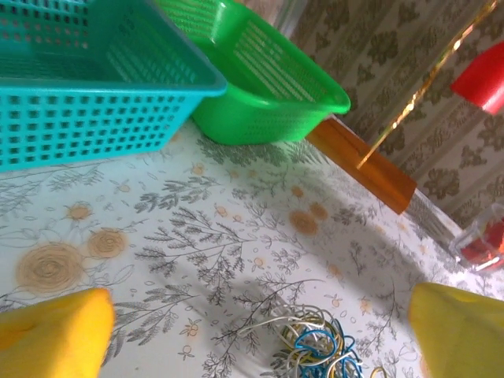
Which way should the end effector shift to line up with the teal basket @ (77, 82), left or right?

left

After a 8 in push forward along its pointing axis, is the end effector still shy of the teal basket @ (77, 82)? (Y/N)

N

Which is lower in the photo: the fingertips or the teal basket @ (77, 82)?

the fingertips

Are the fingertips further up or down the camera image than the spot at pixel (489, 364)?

up

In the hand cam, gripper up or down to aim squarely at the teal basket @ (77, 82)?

up

